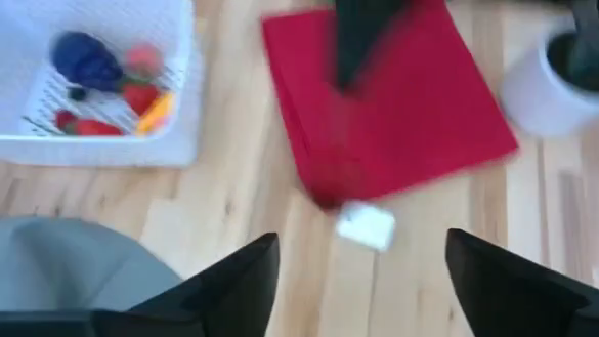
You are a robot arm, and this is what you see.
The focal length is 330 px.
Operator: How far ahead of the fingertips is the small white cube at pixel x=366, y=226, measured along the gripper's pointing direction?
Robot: I'd say 19.3 cm.
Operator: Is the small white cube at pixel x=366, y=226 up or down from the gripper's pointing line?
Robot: The gripper should go down.
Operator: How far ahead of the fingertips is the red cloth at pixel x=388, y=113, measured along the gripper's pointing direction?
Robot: I'd say 26.2 cm.
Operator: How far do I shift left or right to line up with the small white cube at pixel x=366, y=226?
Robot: 2.3 cm to the right, approximately.
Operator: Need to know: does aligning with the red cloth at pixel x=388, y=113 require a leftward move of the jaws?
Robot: No
